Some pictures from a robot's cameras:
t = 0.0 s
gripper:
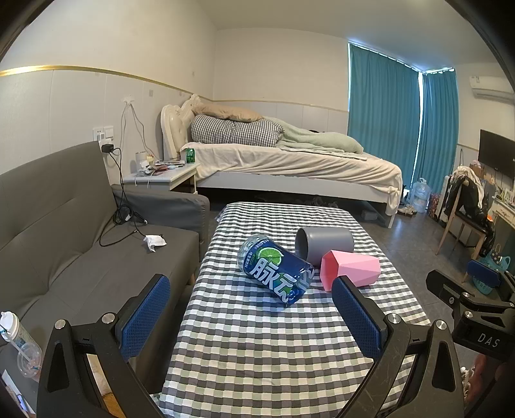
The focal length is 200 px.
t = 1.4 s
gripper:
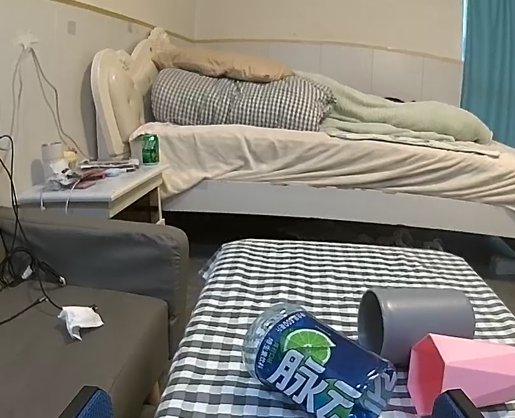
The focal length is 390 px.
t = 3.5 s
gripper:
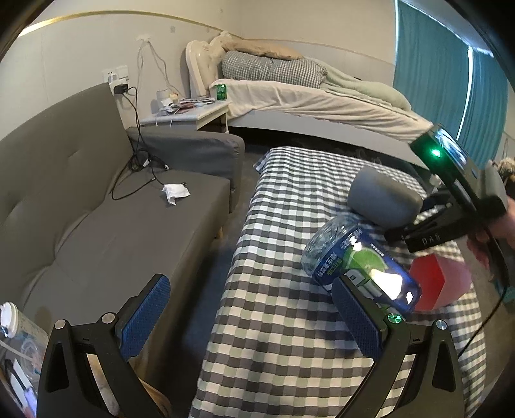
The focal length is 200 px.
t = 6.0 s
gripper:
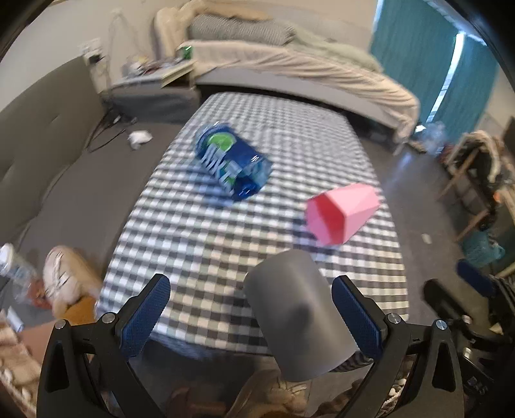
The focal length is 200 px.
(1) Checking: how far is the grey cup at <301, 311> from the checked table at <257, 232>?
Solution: about 12.7 centimeters
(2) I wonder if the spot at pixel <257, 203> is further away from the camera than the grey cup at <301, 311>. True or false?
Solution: true
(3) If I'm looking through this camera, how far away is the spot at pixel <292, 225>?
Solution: about 25.1 centimeters
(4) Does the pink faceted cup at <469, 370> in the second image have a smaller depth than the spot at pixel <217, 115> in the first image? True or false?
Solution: true
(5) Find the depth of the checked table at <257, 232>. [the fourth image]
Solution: about 24.1 centimeters
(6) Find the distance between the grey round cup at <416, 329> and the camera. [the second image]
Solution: about 30.7 centimeters
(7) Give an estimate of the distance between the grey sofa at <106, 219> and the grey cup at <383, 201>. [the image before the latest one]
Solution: about 74.7 centimeters
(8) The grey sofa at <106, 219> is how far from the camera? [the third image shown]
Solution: about 55.2 centimeters
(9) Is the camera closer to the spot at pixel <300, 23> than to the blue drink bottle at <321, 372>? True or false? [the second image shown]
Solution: false
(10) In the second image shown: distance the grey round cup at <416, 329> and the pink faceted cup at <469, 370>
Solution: about 6.8 centimeters
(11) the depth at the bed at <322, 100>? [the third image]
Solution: about 109.2 centimeters
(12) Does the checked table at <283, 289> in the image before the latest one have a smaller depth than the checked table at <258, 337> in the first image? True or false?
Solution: true
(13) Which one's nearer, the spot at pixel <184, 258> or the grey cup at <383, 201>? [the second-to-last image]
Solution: the grey cup at <383, 201>
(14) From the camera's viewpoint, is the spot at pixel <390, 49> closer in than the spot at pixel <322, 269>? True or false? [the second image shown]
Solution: false
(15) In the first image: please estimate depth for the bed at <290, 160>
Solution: about 148.5 centimeters
